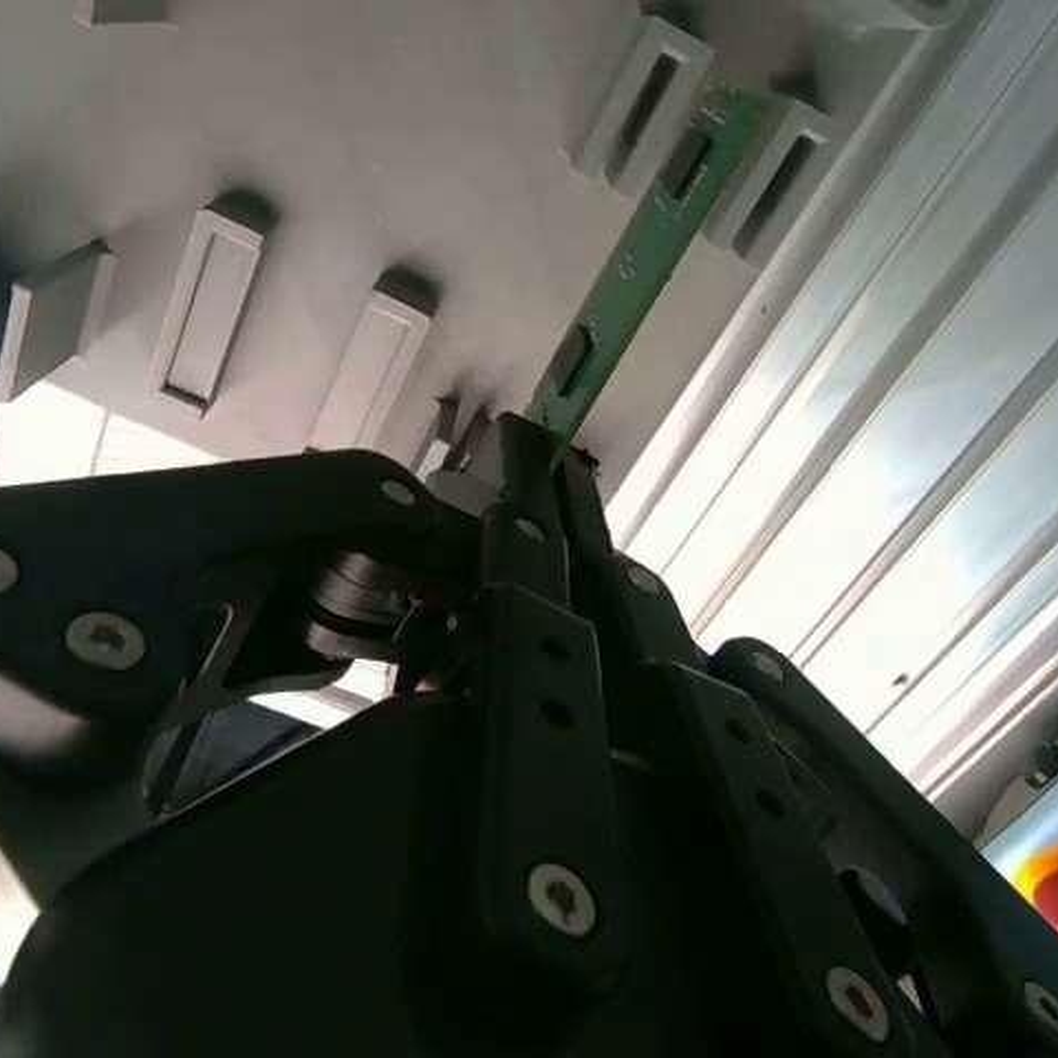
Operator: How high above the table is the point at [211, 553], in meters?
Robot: 0.161
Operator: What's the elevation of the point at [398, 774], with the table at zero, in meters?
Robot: 0.181
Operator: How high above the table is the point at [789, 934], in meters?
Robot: 0.193
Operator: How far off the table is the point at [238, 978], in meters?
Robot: 0.203
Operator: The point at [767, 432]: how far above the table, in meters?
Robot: 0.000
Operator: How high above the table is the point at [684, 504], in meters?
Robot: 0.000
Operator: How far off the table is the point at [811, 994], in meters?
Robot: 0.198
